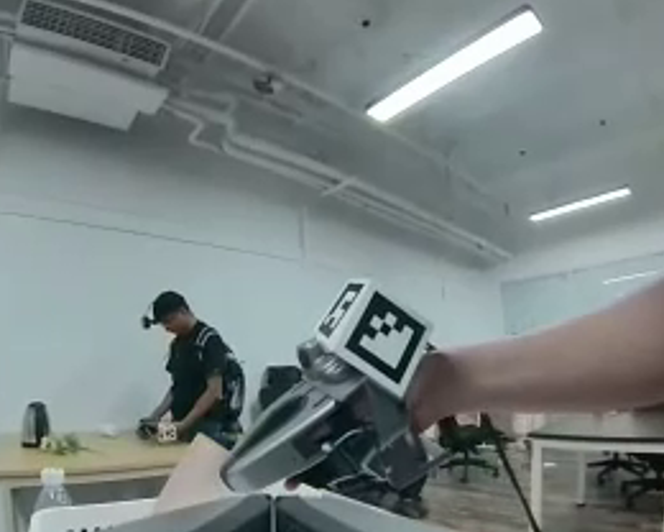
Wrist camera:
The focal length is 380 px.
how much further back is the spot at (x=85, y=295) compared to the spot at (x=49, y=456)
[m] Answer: Roughly 0.90 meters
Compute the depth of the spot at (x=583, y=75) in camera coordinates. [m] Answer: Roughly 3.25 meters
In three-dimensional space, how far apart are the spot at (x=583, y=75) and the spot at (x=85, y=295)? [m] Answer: Roughly 4.52 meters
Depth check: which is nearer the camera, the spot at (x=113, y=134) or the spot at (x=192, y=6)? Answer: The spot at (x=192, y=6)
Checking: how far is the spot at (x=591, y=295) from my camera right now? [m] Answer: Roughly 4.81 meters
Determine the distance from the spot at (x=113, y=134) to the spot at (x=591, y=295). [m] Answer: Roughly 5.68 meters
